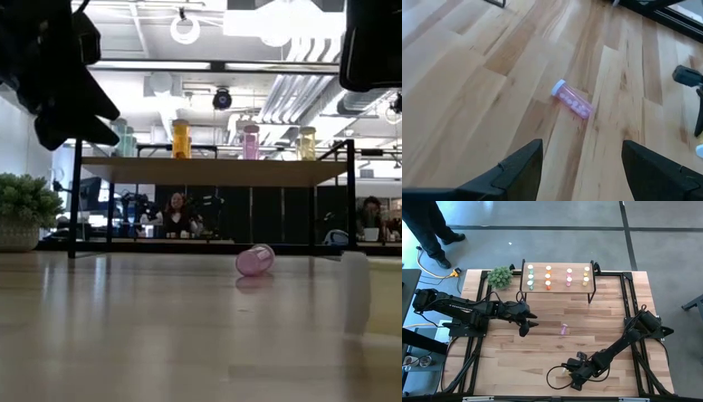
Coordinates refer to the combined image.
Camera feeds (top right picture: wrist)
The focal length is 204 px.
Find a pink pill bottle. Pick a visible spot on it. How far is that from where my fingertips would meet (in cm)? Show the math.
Where the fingertips would meet: at (586, 150), depth ≈ 11.0 cm
Pink pill bottle: at (572, 101), depth ≈ 29.5 cm
Ahead = object depth − fingertip depth = 29.5 − 11.0 = 18.5 cm
Right of the fingertips ≈ -0.4 cm
Down from the fingertips ≈ -3.8 cm
Distance = √(ahead² + right² + down²) = √(18.5² + (-0.4)² + (-3.8)²) = 18.9 cm
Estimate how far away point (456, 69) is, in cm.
27.5
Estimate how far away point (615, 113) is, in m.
0.322
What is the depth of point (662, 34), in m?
0.514
